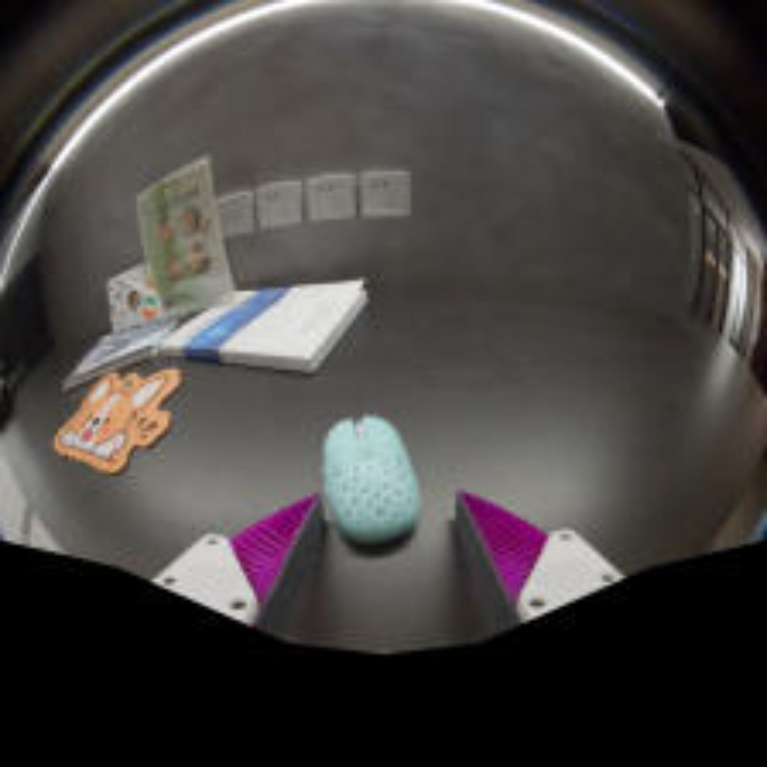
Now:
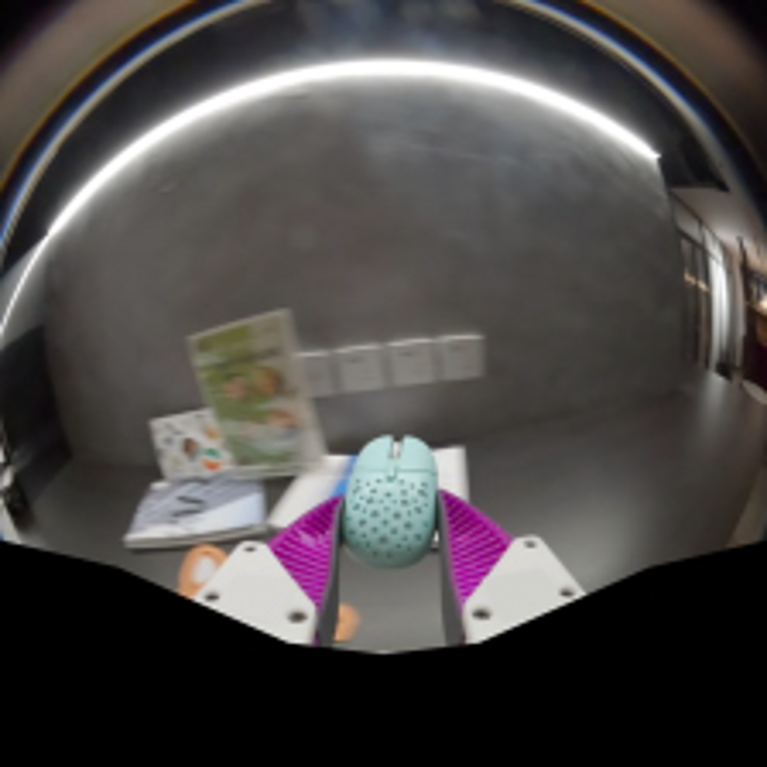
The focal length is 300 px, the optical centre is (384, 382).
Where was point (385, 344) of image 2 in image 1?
[304, 179]
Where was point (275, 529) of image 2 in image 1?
[165, 350]
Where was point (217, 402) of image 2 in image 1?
[151, 249]
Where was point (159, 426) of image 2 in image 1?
[113, 284]
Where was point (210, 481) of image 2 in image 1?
[142, 326]
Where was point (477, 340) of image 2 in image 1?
[402, 178]
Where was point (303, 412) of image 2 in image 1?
[216, 248]
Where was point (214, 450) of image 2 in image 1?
[151, 298]
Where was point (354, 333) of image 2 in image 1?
[274, 173]
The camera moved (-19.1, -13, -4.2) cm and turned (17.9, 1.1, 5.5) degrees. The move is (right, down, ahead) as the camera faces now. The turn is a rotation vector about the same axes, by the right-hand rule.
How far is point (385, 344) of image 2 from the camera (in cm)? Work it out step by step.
Match in image 1: (304, 179)
Lens distortion: too large to triangulate
Depth by eye: about 58.1 cm
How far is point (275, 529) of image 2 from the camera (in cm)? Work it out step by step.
Match in image 1: (165, 350)
Lens distortion: too large to triangulate
Depth by eye: about 41.2 cm
